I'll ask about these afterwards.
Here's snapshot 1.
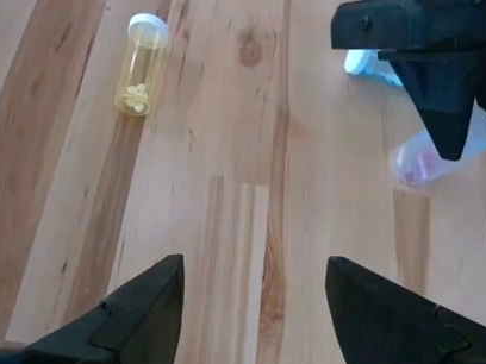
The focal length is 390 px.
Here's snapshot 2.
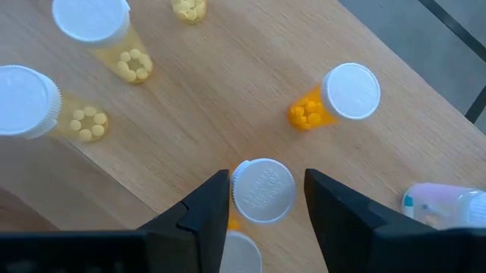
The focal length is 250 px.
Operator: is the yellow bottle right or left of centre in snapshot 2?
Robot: Right
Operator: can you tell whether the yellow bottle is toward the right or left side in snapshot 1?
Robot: Left
